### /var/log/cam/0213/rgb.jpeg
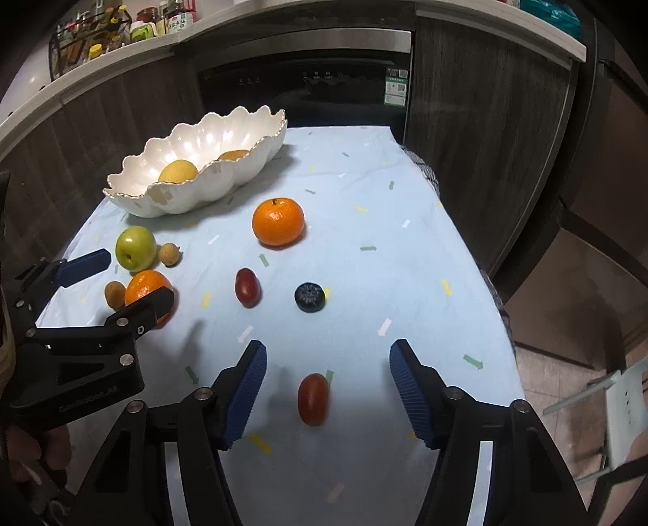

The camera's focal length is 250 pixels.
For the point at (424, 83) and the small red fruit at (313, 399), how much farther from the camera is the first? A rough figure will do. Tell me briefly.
by 0.22 meters
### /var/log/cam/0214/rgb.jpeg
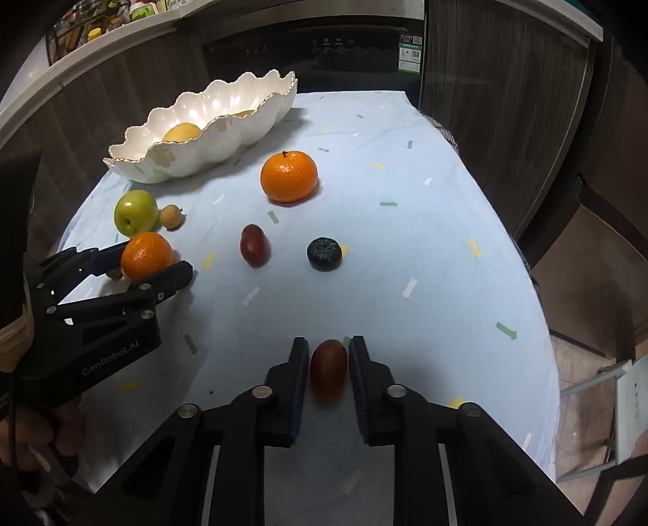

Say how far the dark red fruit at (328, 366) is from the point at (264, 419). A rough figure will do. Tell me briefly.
0.05 meters or so.
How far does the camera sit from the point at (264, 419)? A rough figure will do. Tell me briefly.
0.07 meters.
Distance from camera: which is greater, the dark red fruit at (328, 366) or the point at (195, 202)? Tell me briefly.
The point at (195, 202) sits farther back.
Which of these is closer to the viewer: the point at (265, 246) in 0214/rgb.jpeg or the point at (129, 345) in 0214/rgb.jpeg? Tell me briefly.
It's the point at (129, 345) in 0214/rgb.jpeg.
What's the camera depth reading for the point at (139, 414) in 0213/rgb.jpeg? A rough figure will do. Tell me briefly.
I'd say 0.05 meters.
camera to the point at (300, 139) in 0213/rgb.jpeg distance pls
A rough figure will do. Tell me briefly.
About 0.38 meters.
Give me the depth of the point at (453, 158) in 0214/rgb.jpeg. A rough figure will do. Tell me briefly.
It's about 0.21 meters away.
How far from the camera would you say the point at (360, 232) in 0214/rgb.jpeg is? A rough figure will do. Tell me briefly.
Looks like 0.17 meters.
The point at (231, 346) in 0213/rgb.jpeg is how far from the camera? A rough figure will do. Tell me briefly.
The depth is 0.16 meters.
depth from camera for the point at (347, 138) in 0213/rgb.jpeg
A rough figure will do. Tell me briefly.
Roughly 0.38 meters from the viewpoint.
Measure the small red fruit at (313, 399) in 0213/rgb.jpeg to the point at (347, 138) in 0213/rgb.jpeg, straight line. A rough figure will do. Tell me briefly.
Estimated: 0.40 meters.
